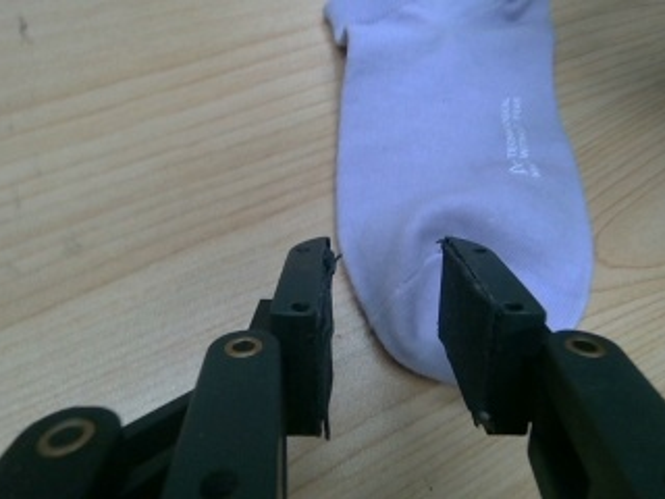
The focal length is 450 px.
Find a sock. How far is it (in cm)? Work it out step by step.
Location: (458, 163)
Opposite edges: (338, 194), (579, 181)
Size in the image = sqrt((579 - 338)^2 + (194 - 181)^2) = 241 px
Physical size ≈ 8.2 cm
Depth = focal length * physical size / size in the image = 450 * 8.2 / 241 = 15.3 cm
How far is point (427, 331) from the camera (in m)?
0.10
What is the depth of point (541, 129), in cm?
16.1
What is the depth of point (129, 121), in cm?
15.4
